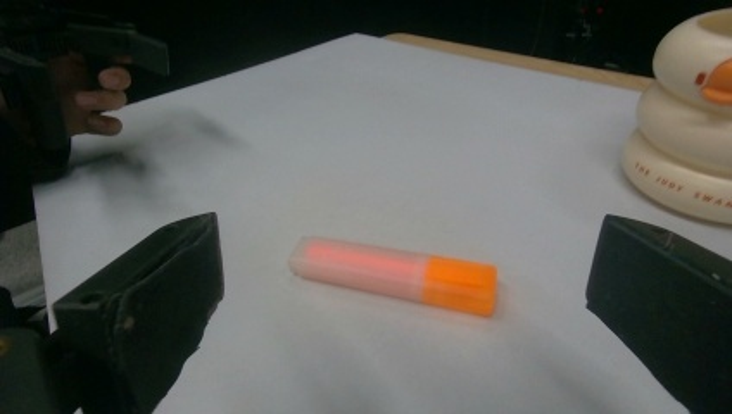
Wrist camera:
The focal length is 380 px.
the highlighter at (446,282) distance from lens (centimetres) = 18.8
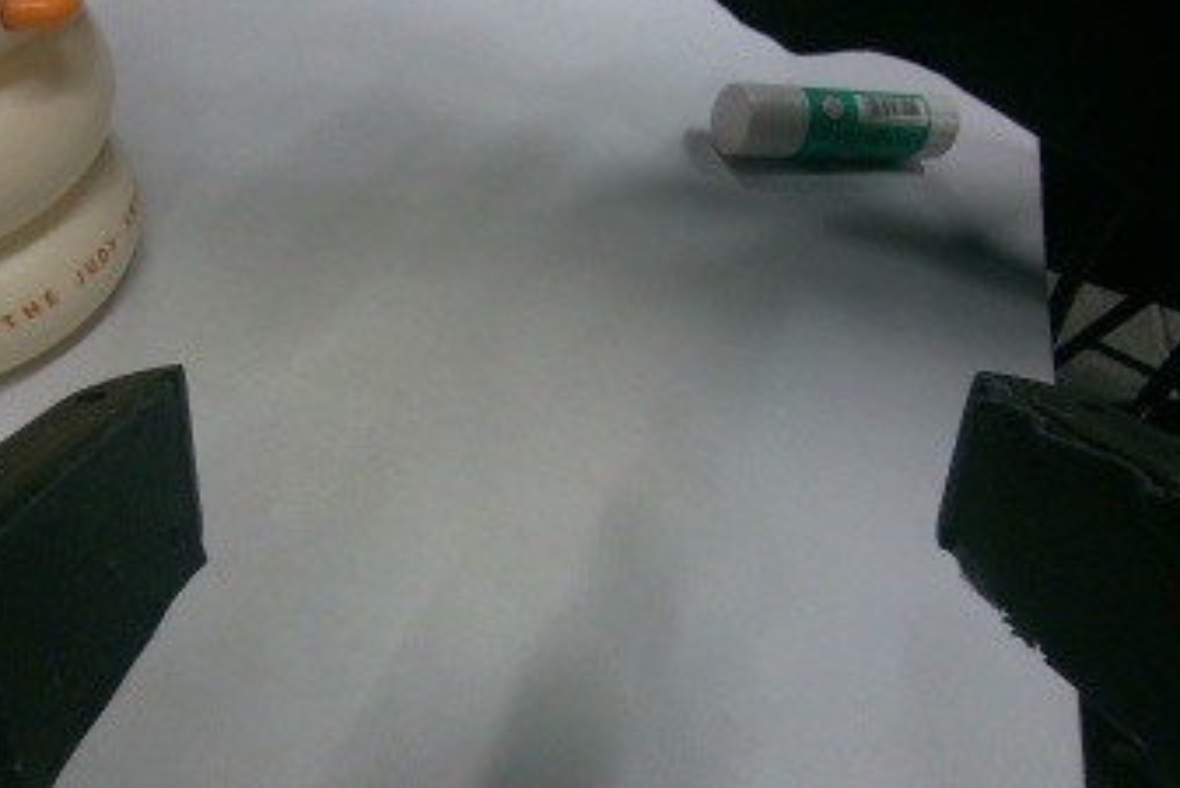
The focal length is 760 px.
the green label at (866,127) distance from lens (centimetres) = 28.1
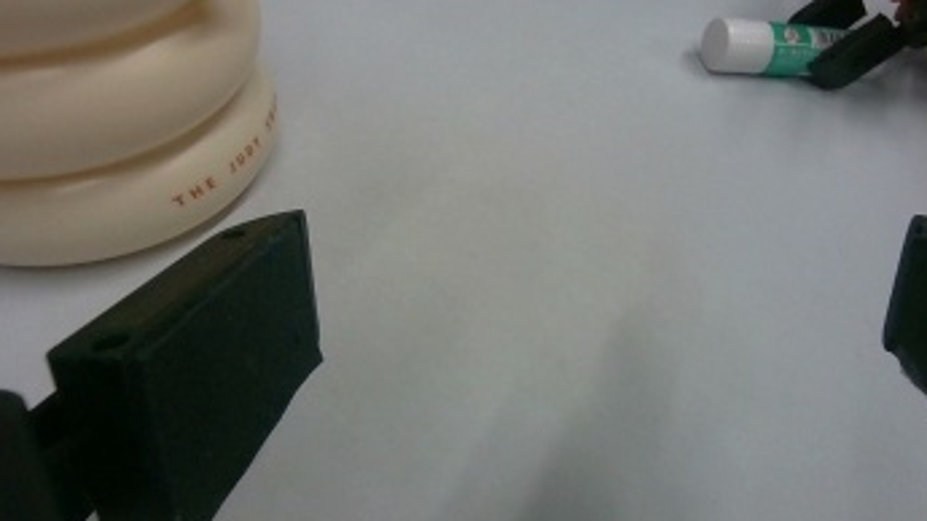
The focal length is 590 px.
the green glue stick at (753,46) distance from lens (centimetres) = 27.9
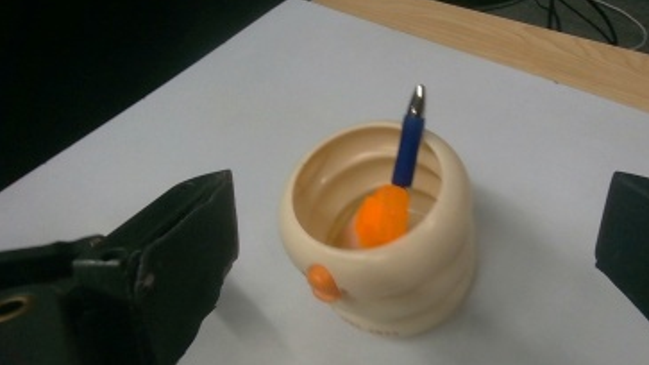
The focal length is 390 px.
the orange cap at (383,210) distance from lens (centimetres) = 17.6
